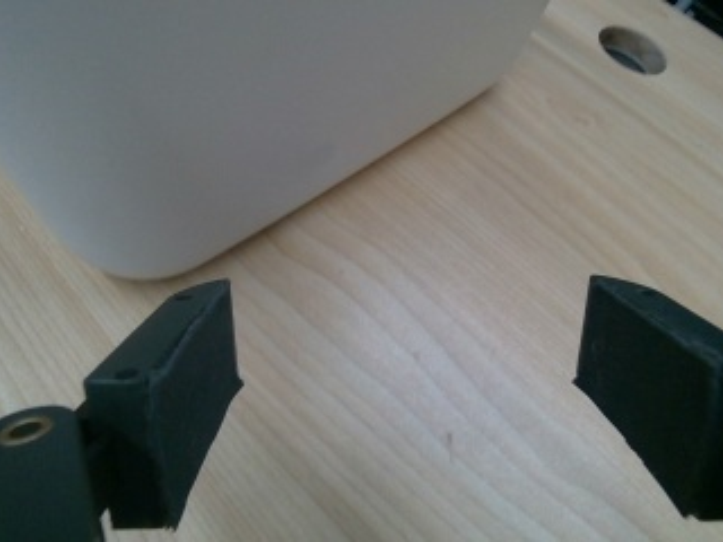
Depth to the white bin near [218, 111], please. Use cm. Roughly 12.8 cm.
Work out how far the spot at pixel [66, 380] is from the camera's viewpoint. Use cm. Roughly 16.0 cm.
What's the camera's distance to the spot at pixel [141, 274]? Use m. Roughly 0.167 m.
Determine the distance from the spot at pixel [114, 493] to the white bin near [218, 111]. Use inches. Roughly 3.7 in.
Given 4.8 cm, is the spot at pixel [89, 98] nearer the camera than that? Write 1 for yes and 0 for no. 0
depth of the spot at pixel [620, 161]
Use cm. Roughly 26.4 cm.
